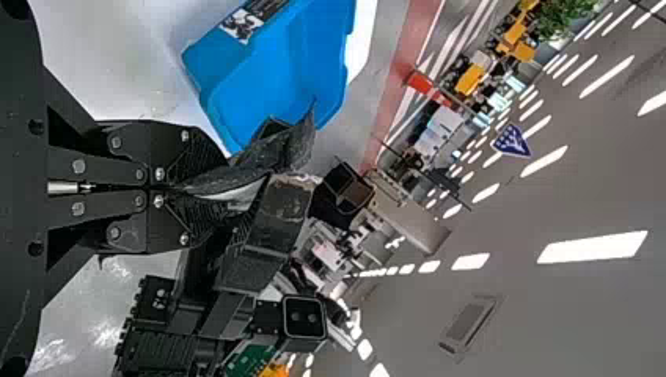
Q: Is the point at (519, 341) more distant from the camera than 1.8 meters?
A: yes
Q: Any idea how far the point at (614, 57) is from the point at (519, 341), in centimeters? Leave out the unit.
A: 619.1
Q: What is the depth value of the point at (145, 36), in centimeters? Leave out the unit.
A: 31.8
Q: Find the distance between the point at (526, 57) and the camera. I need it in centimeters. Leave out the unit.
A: 916.6
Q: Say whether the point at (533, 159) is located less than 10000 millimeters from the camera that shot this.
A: yes
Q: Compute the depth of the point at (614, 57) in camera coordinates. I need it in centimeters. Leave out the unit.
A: 637.9
